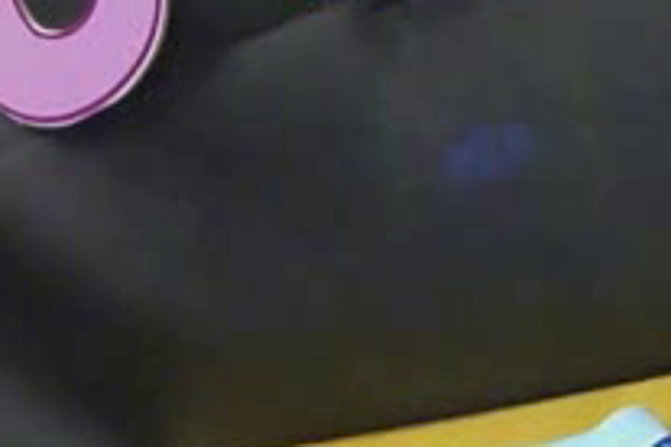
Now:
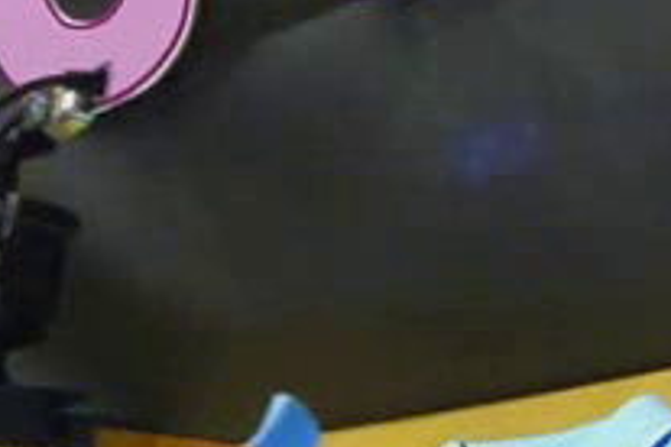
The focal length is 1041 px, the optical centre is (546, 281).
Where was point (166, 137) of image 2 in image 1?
[140, 147]
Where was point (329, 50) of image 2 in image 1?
[304, 56]
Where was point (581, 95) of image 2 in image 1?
[561, 98]
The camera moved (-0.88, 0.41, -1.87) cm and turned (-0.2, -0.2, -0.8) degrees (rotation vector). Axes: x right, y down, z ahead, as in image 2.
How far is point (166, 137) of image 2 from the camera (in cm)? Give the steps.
Match in image 1: (140, 147)
Lens distortion: too large to triangulate
Estimated depth ≈ 75.0 cm
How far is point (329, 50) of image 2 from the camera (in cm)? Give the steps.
Match in image 1: (304, 56)
Lens distortion: too large to triangulate
Estimated depth ≈ 68.9 cm
